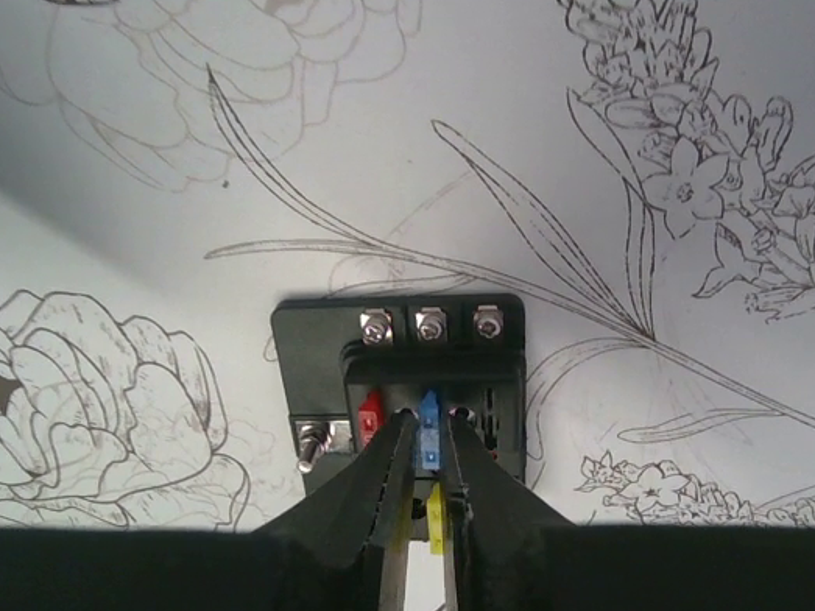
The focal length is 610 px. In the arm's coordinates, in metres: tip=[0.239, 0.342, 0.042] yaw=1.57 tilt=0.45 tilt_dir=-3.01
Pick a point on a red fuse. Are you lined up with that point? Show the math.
Red fuse: pixel (370, 413)
Spot straight below the gripper: (414, 415)
Error right in the image ≈ -0.011 m
Error up in the image ≈ 0.001 m
Image right, in the arm's axes = (cos(yaw), sin(yaw)) = (cos(1.57), sin(1.57)) = (0.001, 1.000)
Image up, in the arm's axes = (-sin(yaw), cos(yaw)) = (-1.000, 0.001)
Move = error right · image right + error up · image up = -0.011 · (0.001, 1.000) + 0.001 · (-1.000, 0.001) = (-0.001, -0.011) m
Target = tip + move = (0.239, 0.342) + (-0.001, -0.011) = (0.238, 0.331) m
Length of the move = √((-0.001)² + (-0.011)²) = 0.011 m
Lined up (within 0.02 m)? 0.011 < 0.02, so yes
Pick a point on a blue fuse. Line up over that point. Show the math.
Blue fuse: pixel (427, 406)
Spot straight below the gripper: (414, 415)
Error right in the image ≈ 0.004 m
Error up in the image ≈ 0.002 m
Image right, in the arm's axes = (cos(yaw), sin(yaw)) = (cos(1.57), sin(1.57)) = (0.001, 1.000)
Image up, in the arm's axes = (-sin(yaw), cos(yaw)) = (-1.000, 0.001)
Move = error right · image right + error up · image up = 0.004 · (0.001, 1.000) + 0.002 · (-1.000, 0.001) = (-0.002, 0.004) m
Target = tip + move = (0.239, 0.342) + (-0.002, 0.004) = (0.237, 0.346) m
Length of the move = √((-0.002)² + 0.004²) = 0.004 m
Lined up to begin with (within 0.02 m)? 0.004 < 0.02, so yes
